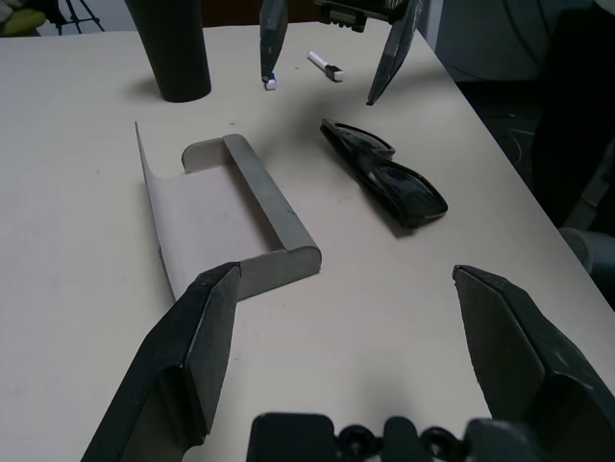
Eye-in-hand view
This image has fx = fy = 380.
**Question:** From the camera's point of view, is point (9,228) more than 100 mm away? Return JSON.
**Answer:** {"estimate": true}

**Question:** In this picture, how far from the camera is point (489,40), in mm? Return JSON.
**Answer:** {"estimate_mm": 1717}

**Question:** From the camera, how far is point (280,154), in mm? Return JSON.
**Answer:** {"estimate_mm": 331}

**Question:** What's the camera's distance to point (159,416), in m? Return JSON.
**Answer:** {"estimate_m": 0.072}

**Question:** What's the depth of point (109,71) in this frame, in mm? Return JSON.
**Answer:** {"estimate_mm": 537}

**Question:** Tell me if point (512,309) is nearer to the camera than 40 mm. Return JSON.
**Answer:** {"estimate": false}

